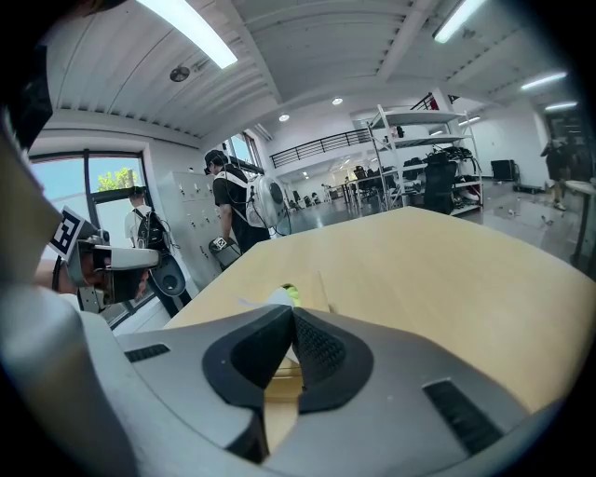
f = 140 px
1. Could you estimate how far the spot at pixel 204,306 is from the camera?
0.36 m.
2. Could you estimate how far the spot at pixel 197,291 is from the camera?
1.89 m.
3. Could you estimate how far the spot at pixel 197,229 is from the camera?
1.68 m.
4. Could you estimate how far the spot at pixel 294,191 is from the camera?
5.16 m.
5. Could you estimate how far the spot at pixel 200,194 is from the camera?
1.82 m.
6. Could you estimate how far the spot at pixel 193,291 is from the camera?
1.83 m.
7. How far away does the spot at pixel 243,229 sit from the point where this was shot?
1.19 m.
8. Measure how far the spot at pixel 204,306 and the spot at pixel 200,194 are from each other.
2.03 m.
